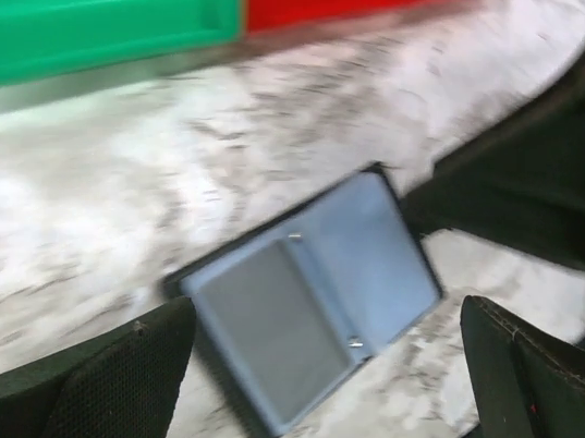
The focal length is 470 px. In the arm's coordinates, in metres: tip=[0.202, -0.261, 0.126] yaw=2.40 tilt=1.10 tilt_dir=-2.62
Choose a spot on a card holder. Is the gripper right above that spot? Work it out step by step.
Card holder: pixel (313, 290)
Spot straight below the gripper: (223, 310)
Error right in the picture: about 0.051 m
Error up in the picture: about 0.011 m
Picture right, in the arm's axes = (cos(yaw), sin(yaw)) = (cos(2.40), sin(2.40)) = (-0.737, 0.675)
Picture up, in the arm's axes = (-sin(yaw), cos(yaw)) = (-0.675, -0.737)
Move = error right * picture right + error up * picture up = 0.051 * (-0.737, 0.675) + 0.011 * (-0.675, -0.737) = (-0.045, 0.026) m
Goal = tip + move = (0.202, -0.261) + (-0.045, 0.026) = (0.157, -0.235) m
Length of the move = sqrt((-0.045)^2 + 0.026^2) = 0.052 m
Lined up (within 0.02 m)? 0.052 >= 0.02, so no
